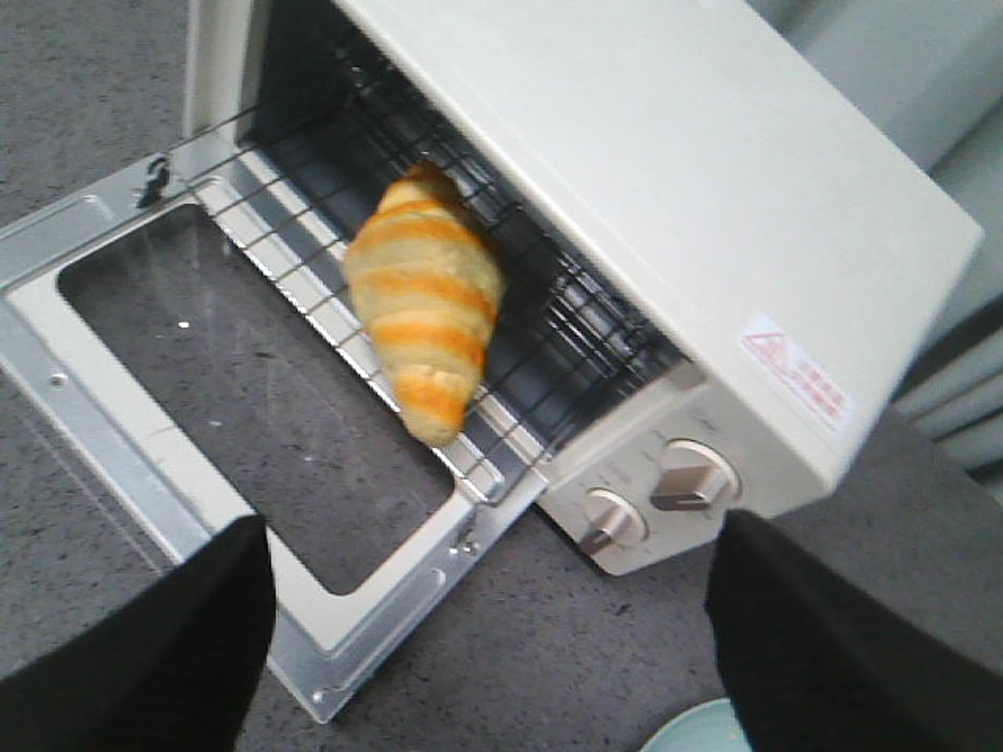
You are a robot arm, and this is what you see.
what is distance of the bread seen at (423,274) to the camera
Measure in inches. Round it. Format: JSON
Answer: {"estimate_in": 14}
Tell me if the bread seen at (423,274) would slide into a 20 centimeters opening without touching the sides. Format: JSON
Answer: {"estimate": true}
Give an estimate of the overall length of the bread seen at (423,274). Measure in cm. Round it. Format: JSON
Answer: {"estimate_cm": 11}
